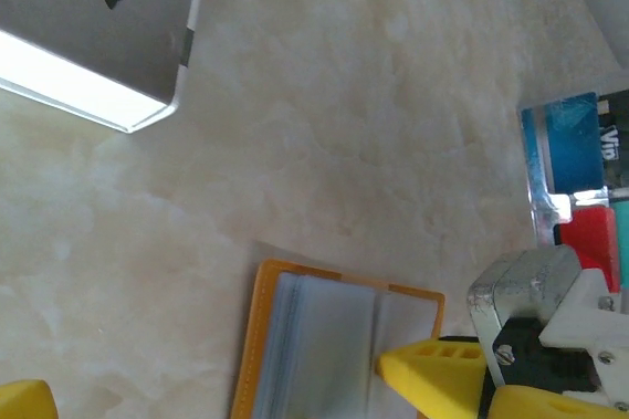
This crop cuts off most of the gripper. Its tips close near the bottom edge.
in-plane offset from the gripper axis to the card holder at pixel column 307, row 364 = 17 mm to the right, 68 mm down
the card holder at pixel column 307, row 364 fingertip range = 114 mm
